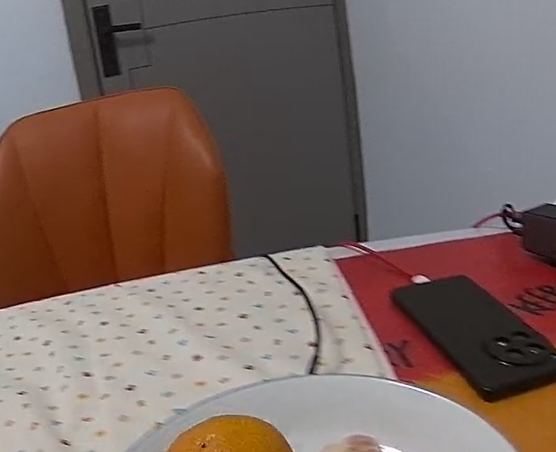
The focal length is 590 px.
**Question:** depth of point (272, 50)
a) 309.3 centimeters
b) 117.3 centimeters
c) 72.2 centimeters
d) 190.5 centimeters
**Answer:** d) 190.5 centimeters

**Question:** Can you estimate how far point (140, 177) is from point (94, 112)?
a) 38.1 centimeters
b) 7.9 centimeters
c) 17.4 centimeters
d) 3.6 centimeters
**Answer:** c) 17.4 centimeters

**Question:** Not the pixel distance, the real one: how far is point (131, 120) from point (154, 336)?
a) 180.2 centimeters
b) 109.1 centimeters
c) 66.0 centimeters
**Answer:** c) 66.0 centimeters

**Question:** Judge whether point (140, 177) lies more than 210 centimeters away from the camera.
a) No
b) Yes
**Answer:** a) No

